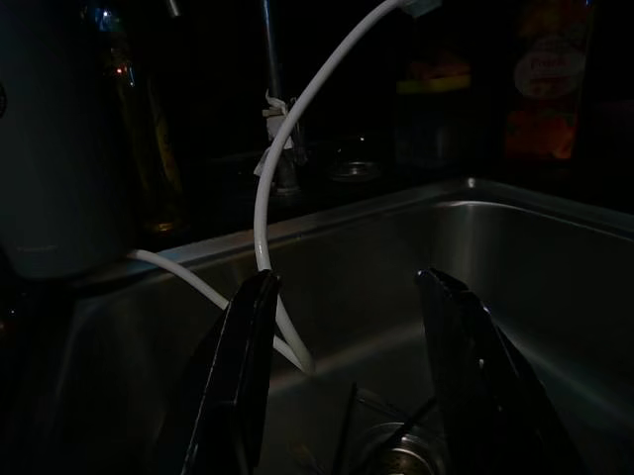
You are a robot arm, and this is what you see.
Which one's nearer, the spot at (x=64, y=154) or the spot at (x=544, y=39)? Reply in plain English.
Comparing how far the spot at (x=64, y=154) and the spot at (x=544, y=39) are from the camera, the nearer is the spot at (x=64, y=154).

How far does the camera sit from the spot at (x=82, y=202)? Reply in plain English.
The depth of the spot at (x=82, y=202) is 338 mm.

From where the camera stands, is the spot at (x=295, y=448) or the spot at (x=54, y=144) closer? Reply in plain English.
Of the spot at (x=295, y=448) and the spot at (x=54, y=144), the one in front from the camera's view is the spot at (x=54, y=144).

Where along the depth axis is the spot at (x=529, y=17), counting from the camera? Reply in plain English.
The distance between the lens and the spot at (x=529, y=17) is 485 mm.

If I'm looking through this camera, how far away is the spot at (x=236, y=249)? Reply in plain English.
Looking through the camera, the spot at (x=236, y=249) is about 431 mm away.

